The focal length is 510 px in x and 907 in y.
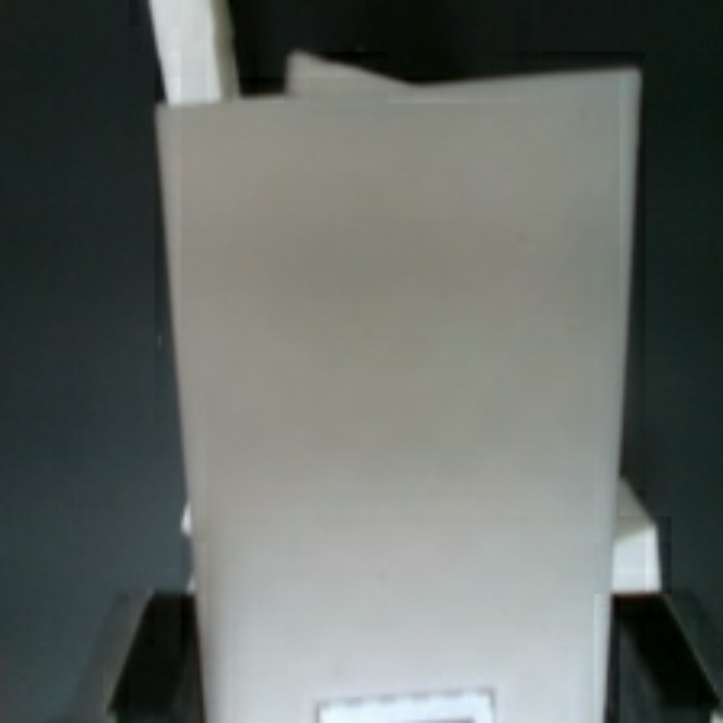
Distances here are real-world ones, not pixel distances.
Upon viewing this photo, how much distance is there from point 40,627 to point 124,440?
7.8cm

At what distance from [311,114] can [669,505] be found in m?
0.250

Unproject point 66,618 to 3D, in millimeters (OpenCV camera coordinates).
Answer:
(-153, 75, 261)

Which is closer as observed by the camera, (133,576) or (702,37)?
(702,37)

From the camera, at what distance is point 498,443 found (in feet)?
0.233

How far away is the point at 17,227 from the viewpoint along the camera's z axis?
229 mm

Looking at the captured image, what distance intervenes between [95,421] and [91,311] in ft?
0.100

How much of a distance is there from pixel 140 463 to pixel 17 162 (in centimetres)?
9.1

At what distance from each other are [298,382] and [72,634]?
25.2cm

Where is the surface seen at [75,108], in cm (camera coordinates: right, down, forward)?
(-12.5, -6.0, 22.1)

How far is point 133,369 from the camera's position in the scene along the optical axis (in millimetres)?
239

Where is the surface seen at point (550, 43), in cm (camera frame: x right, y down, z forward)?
(7.8, -7.4, 21.6)

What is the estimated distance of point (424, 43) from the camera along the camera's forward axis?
0.217 meters

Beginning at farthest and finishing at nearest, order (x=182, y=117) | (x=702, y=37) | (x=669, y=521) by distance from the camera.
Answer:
(x=669, y=521)
(x=702, y=37)
(x=182, y=117)

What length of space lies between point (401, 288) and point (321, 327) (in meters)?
0.011

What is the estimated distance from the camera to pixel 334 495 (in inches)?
2.81

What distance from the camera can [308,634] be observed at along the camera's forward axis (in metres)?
0.075

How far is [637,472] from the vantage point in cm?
24.8

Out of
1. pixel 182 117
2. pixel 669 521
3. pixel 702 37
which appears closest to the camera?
pixel 182 117

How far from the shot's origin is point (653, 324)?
23.6 cm

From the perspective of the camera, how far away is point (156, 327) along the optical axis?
0.771 ft

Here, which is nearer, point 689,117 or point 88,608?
point 689,117
